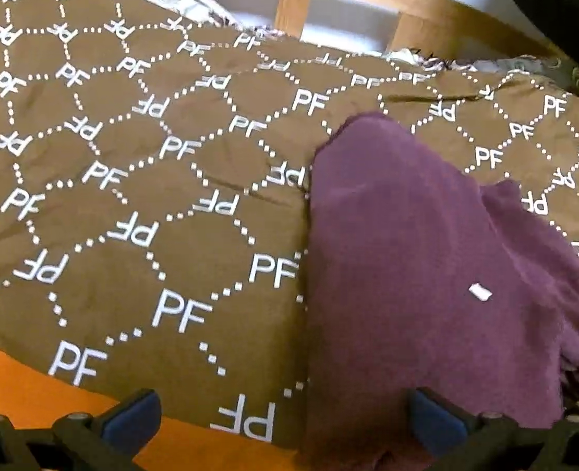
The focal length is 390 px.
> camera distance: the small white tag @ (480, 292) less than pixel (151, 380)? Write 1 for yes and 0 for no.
0
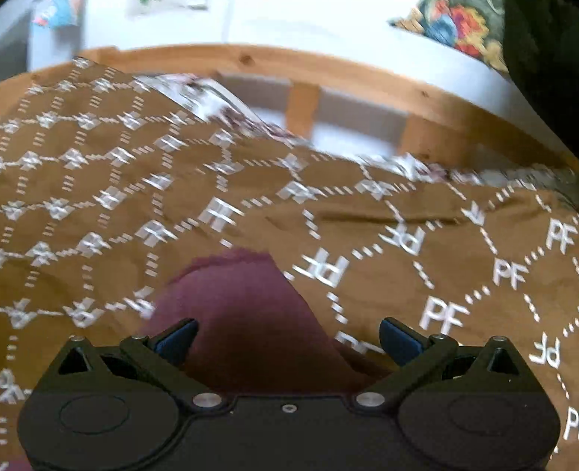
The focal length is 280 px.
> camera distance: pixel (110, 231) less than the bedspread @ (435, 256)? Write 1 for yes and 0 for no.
0
